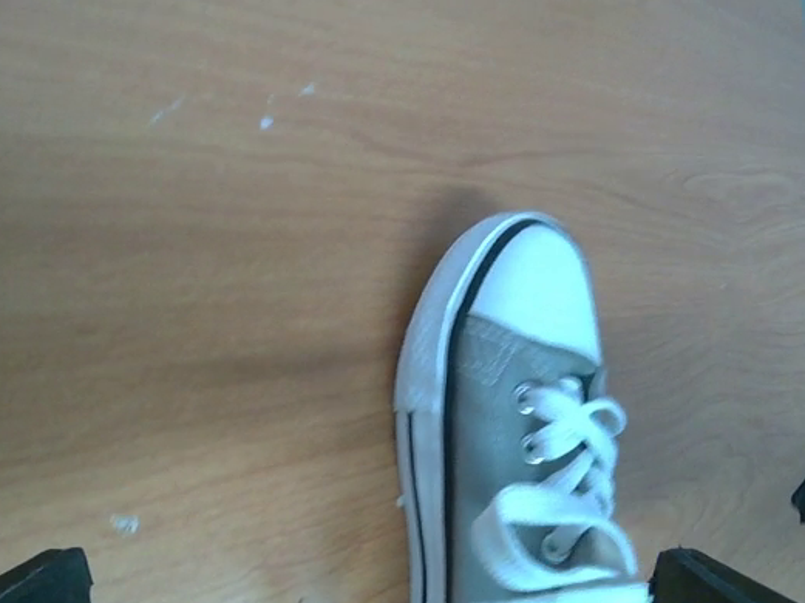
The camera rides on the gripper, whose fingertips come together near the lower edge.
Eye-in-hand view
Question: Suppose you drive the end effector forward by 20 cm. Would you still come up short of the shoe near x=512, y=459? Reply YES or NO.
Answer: NO

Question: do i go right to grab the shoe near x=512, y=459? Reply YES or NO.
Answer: YES

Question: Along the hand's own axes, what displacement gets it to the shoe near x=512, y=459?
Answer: 4.5 cm to the right, 3.5 cm down, 9.0 cm forward

